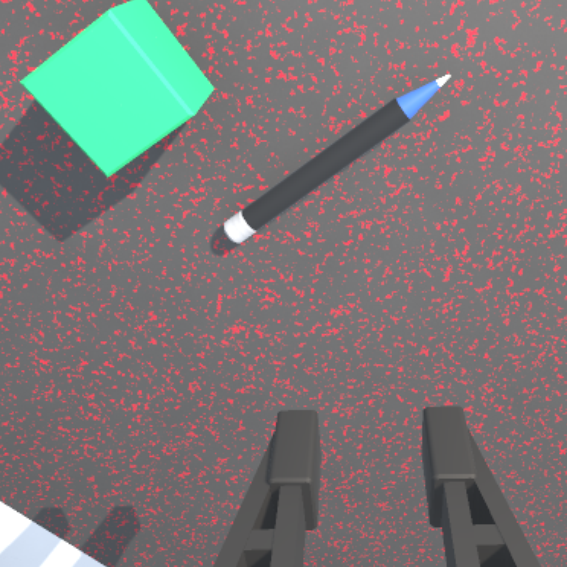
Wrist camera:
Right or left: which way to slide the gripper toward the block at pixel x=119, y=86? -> left
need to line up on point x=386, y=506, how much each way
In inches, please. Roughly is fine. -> 0 right; 6 down
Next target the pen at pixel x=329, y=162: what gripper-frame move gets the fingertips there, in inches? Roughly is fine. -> 0 left; 0 up; 4 forward
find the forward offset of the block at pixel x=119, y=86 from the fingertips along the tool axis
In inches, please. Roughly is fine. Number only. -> 3
